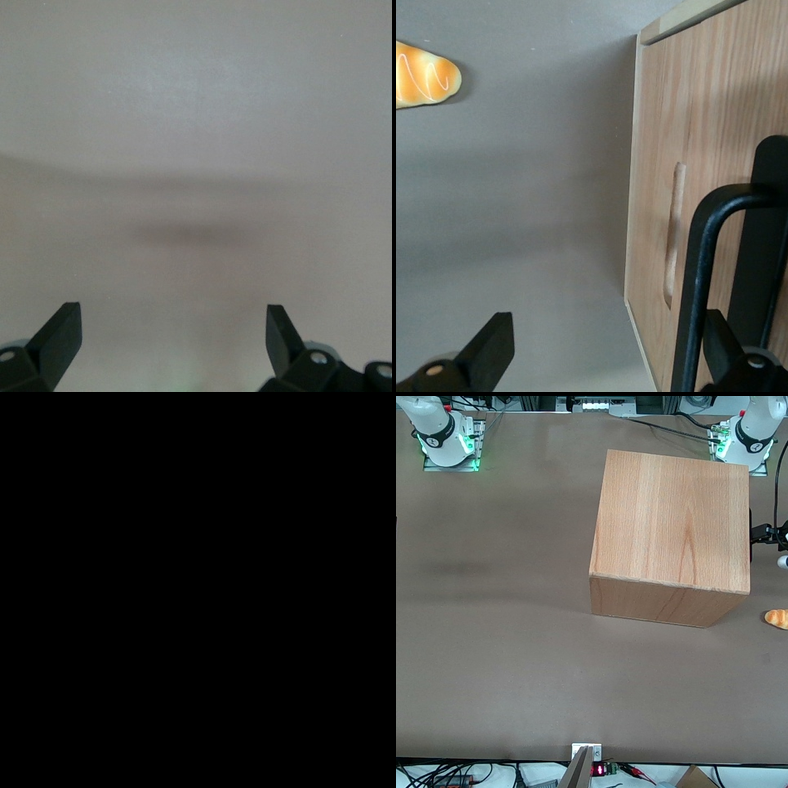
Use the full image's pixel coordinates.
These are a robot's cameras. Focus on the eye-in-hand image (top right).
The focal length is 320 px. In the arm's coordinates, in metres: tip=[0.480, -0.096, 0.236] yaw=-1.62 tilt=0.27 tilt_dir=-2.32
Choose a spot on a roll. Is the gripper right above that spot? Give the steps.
Roll: pixel (403, 71)
Where the gripper would land: (576, 177)
Offset right in the picture: about -0.146 m
Offset up in the picture: about 0.116 m
Picture right, in the arm's axes = (cos(yaw), sin(yaw)) = (cos(-1.62), sin(-1.62)) = (-0.049, -0.999)
Picture up, in the arm's axes = (-sin(yaw), cos(yaw)) = (0.999, -0.049)
Move = offset right * picture right + offset up * picture up = -0.146 * (-0.049, -0.999) + 0.116 * (0.999, -0.049) = (0.123, 0.140) m
Target = tip + move = (0.480, -0.096) + (0.123, 0.140) = (0.603, 0.044) m
Distance to move = sqrt(0.123^2 + 0.140^2) = 0.186 m
Lined up (within 0.02 m)? 0.186 >= 0.02, so no
